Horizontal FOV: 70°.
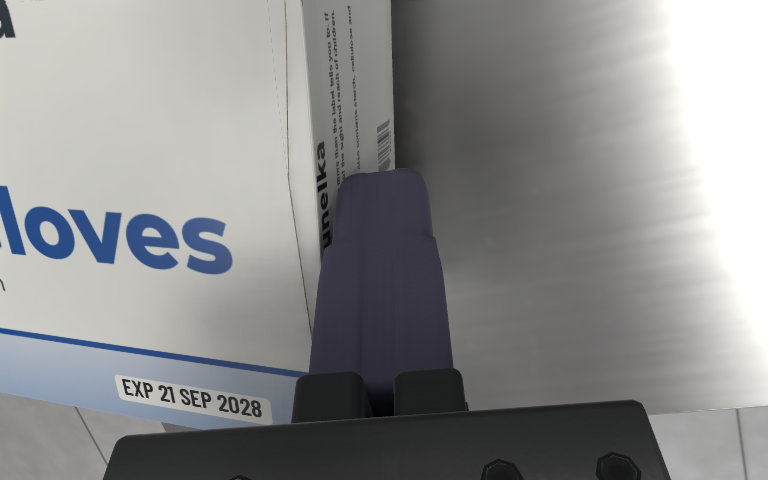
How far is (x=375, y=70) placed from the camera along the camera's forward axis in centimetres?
14.2

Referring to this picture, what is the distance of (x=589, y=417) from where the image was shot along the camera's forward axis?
0.066 m

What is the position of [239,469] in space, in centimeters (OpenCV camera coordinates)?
(-1.8, 2.8, 6.8)

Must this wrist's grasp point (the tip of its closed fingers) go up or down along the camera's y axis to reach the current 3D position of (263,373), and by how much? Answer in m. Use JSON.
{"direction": "down", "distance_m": 0.042}

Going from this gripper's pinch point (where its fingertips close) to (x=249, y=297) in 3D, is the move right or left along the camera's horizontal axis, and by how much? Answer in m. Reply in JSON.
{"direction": "left", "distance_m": 0.031}

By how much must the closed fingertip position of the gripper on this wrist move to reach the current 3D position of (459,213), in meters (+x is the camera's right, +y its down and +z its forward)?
(0.028, 0.000, 0.072)

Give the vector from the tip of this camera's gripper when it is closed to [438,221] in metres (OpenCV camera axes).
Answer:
(0.020, 0.003, 0.075)

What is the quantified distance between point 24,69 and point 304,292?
7.8 cm

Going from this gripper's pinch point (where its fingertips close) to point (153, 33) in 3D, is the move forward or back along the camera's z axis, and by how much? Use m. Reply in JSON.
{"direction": "back", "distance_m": 0.023}

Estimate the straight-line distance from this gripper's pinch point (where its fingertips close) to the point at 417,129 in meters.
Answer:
0.072

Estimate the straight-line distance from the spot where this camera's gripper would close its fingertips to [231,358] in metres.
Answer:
0.053

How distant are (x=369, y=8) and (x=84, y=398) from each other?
0.130 metres

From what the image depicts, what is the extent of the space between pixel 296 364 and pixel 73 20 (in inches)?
3.40

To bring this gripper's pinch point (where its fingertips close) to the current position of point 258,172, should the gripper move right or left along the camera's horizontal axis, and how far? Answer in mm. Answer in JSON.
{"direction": "left", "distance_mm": 26}

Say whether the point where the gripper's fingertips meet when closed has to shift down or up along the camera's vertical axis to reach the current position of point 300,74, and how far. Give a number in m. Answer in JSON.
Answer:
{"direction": "up", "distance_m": 0.021}

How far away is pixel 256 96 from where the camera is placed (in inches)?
4.17

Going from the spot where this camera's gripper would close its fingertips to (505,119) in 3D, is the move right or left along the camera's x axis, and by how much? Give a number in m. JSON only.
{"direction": "right", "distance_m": 0.041}

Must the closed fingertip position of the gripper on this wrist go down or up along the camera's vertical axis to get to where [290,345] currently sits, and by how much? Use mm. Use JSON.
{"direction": "down", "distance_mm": 34}

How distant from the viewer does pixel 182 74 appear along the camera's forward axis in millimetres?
108

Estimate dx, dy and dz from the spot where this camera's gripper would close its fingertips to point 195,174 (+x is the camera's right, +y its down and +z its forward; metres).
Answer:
(-0.040, -0.004, -0.014)
